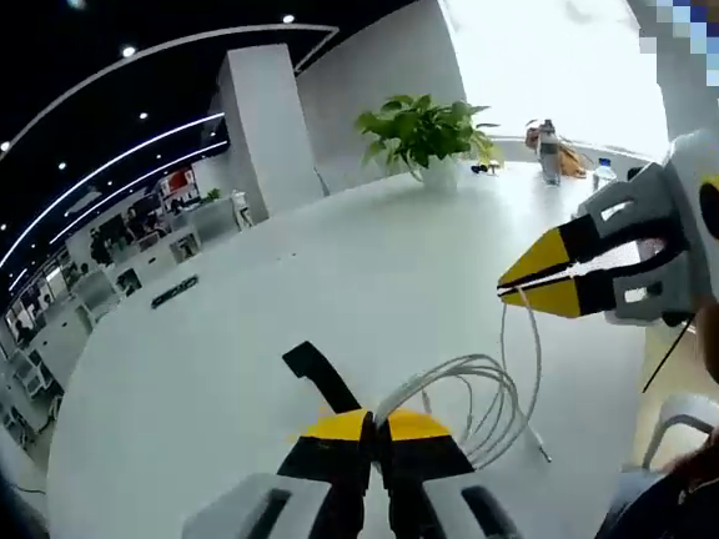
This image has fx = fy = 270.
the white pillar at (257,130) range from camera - 231 cm
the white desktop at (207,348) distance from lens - 31 cm
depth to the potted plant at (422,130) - 68 cm
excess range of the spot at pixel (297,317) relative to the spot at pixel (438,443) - 26 cm
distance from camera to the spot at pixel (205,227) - 192 cm
